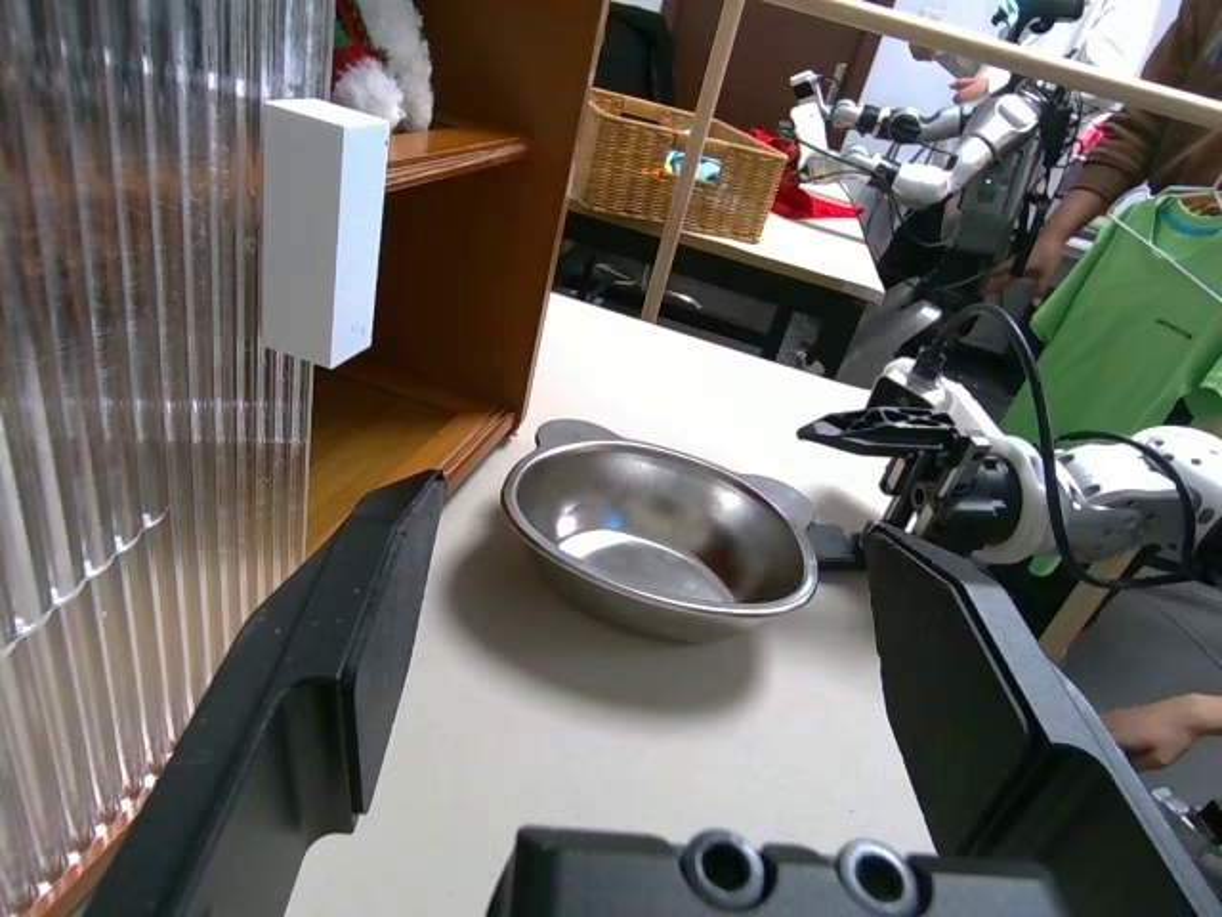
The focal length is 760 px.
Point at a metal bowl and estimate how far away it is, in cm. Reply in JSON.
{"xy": [673, 545], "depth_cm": 39.6}
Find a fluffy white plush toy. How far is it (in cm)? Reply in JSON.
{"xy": [384, 67], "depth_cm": 26.7}
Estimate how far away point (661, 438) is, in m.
0.504
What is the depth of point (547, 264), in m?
0.389
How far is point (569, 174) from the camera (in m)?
0.362
